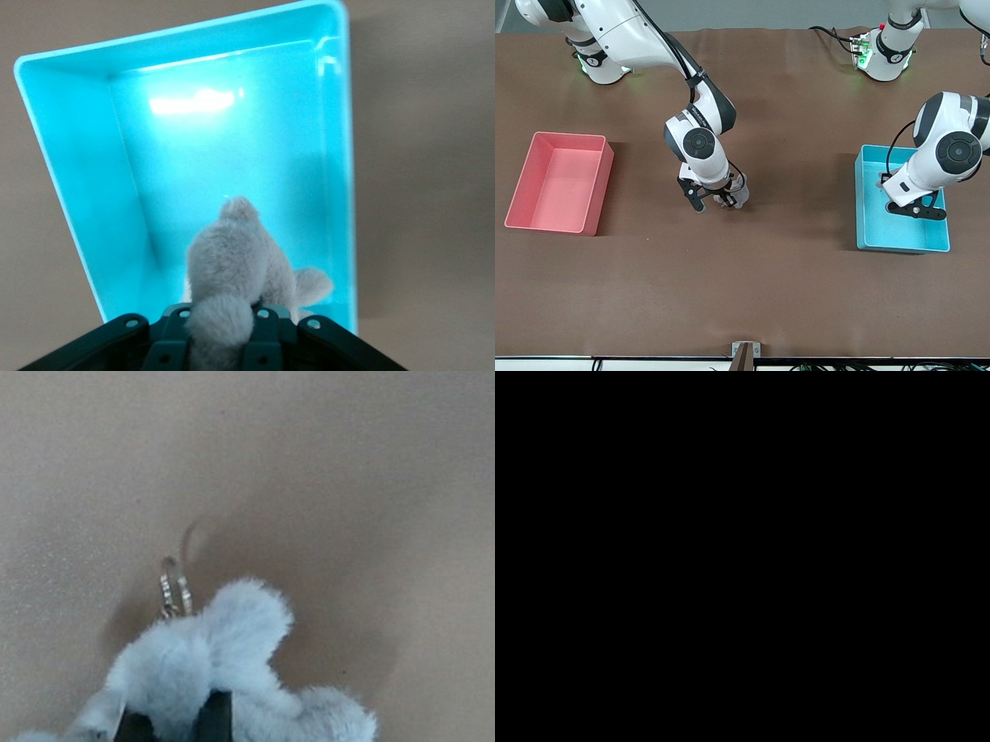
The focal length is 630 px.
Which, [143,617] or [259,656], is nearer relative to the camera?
[259,656]

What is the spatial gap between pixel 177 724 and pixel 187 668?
1.3 cm

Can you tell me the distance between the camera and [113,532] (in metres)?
0.20

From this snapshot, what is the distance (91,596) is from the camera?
20.5 centimetres

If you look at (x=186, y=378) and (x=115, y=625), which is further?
(x=115, y=625)

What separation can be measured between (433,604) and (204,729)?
95 mm

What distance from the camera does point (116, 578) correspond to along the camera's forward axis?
203 mm

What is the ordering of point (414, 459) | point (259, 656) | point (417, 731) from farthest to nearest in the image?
point (417, 731)
point (414, 459)
point (259, 656)

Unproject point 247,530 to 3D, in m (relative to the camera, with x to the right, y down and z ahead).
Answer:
(0.000, -0.009, 0.197)

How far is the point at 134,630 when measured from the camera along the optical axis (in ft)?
0.68

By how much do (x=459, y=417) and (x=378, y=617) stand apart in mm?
67

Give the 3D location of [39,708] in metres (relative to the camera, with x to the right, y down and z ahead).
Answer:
(-0.070, 0.051, 0.215)

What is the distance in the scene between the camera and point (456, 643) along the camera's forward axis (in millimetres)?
206

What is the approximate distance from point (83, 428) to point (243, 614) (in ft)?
0.25

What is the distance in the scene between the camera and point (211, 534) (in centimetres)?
19.8

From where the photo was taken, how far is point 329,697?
0.628 feet

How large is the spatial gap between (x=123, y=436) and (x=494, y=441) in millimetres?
112

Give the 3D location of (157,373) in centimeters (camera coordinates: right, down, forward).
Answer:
(-2.7, -5.5, 18.5)

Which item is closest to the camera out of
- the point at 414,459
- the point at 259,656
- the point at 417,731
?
the point at 259,656

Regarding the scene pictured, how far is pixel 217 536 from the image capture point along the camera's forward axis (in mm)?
198

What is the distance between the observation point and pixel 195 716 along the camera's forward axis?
0.481ft

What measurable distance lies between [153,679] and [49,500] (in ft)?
0.26

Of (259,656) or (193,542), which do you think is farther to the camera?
(193,542)
